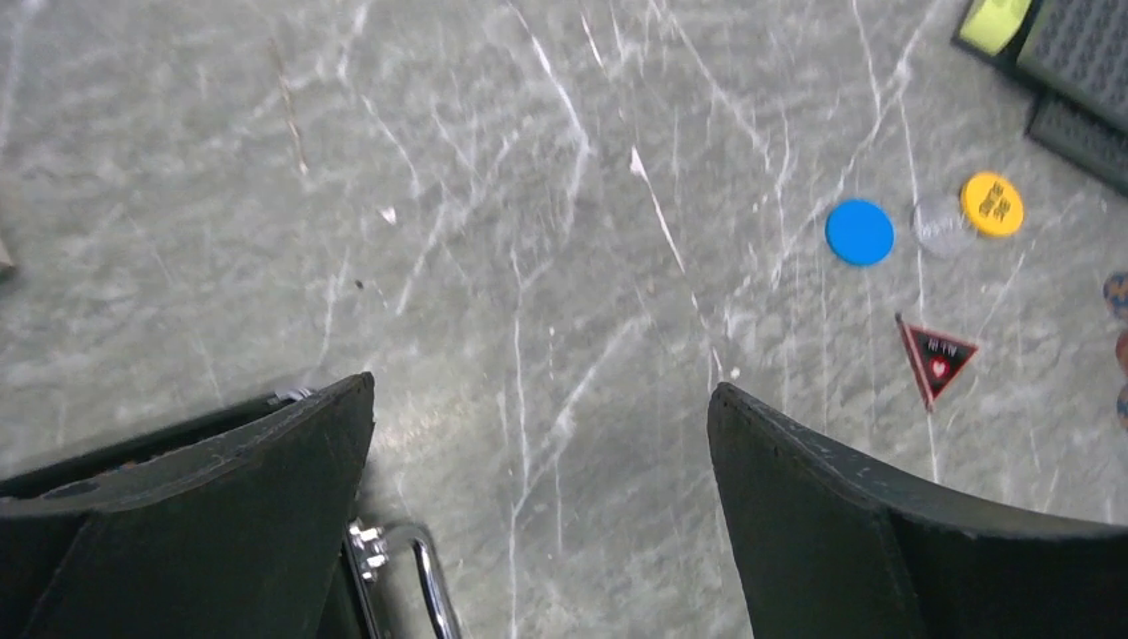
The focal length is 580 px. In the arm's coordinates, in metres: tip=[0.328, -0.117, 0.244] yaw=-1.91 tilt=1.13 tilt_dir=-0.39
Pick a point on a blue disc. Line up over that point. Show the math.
Blue disc: pixel (859, 226)
Spot straight below the gripper: (521, 434)
Error right in the image: about 0.242 m
Error up in the image: about 0.150 m
Image right, in the arm's axes = (cos(yaw), sin(yaw)) = (cos(-1.91), sin(-1.91)) = (-0.333, -0.943)
Image up, in the arm's axes = (-sin(yaw), cos(yaw)) = (0.943, -0.333)
Move = error right * image right + error up * image up = 0.242 * (-0.333, -0.943) + 0.150 * (0.943, -0.333) = (0.061, -0.278) m
Target = tip + move = (0.328, -0.117) + (0.061, -0.278) = (0.389, -0.395) m
Length of the move = sqrt(0.061^2 + (-0.278)^2) = 0.285 m
Lined up before moving (within 0.02 m)? 0.285 >= 0.02, so no
